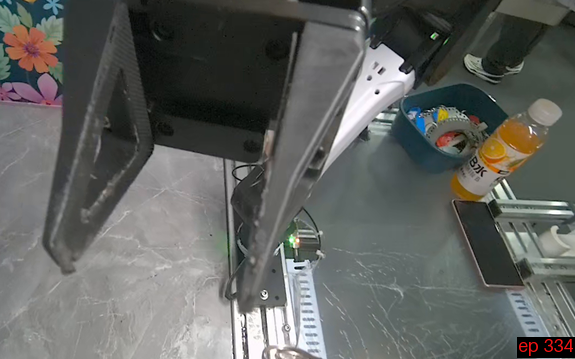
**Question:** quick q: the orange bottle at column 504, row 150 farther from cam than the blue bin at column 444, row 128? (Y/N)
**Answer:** N

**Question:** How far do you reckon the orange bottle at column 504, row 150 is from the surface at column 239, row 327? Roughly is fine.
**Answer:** 515 millimeters

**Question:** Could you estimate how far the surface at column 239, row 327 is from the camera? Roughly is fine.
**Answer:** 492 millimeters

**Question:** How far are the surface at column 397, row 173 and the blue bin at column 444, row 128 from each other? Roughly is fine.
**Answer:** 153 millimeters

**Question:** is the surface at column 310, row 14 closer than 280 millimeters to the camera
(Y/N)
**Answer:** Y

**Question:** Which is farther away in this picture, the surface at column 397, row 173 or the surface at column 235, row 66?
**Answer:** the surface at column 397, row 173

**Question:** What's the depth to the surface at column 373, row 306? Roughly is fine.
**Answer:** 571 millimeters

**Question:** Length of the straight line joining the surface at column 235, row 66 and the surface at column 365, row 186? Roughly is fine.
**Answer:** 602 millimeters

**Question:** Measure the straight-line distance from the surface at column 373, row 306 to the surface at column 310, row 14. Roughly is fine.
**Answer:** 518 millimeters

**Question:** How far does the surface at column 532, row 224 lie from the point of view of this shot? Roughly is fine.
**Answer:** 779 millimeters

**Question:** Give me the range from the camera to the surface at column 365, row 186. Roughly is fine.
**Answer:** 716 millimeters

